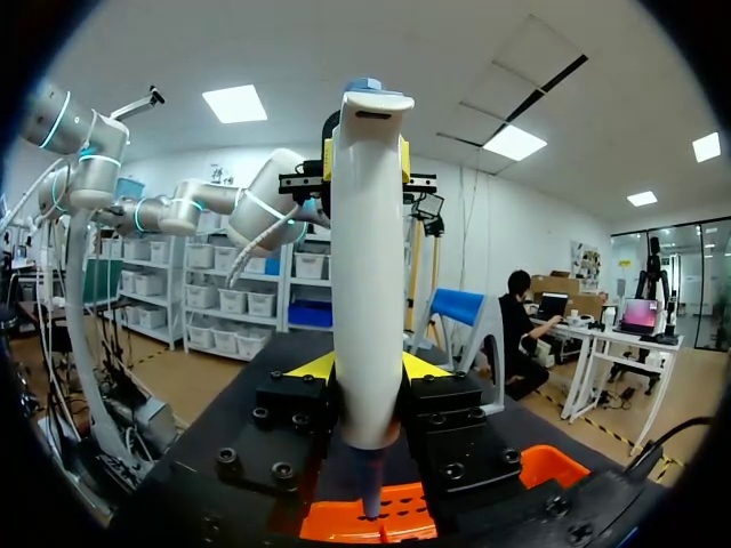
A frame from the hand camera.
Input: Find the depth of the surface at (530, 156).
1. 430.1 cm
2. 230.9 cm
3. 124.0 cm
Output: 2
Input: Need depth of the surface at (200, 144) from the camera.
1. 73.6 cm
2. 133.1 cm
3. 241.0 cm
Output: 3
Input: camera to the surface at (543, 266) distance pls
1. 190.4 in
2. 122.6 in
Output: 2
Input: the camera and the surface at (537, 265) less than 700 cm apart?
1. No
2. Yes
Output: 2
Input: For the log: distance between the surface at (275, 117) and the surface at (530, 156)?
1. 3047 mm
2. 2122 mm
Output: 1
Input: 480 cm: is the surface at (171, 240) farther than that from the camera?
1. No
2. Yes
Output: 1
